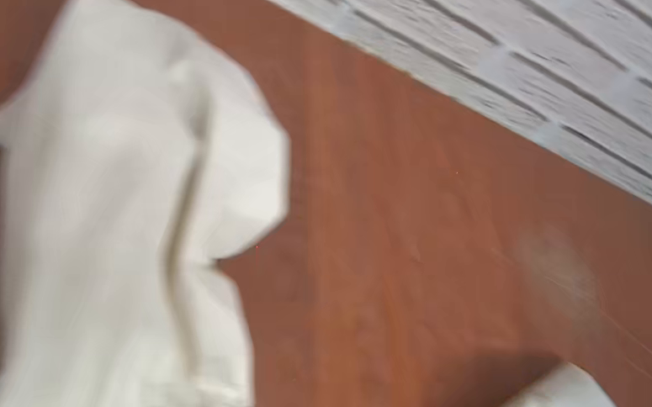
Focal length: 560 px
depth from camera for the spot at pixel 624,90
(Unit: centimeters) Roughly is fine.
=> The depth is 70 cm.
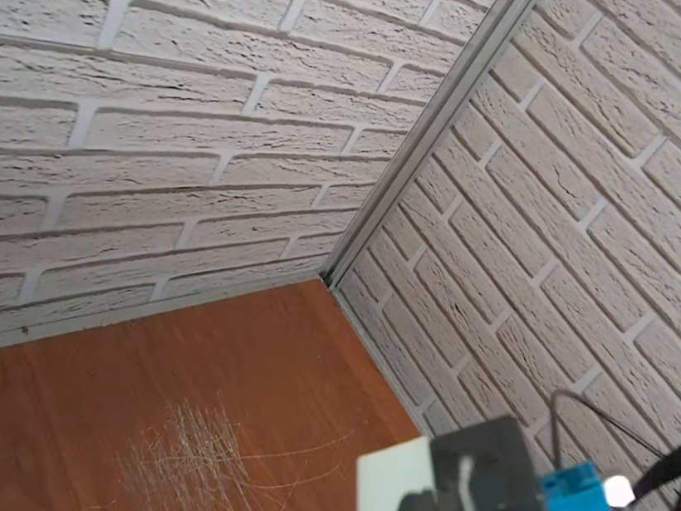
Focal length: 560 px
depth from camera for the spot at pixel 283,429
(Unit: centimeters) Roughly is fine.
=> The depth is 69 cm.
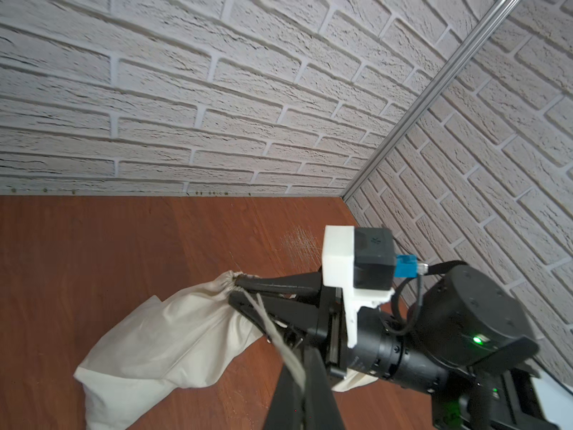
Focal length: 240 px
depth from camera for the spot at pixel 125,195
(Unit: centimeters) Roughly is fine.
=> The depth is 55 cm.
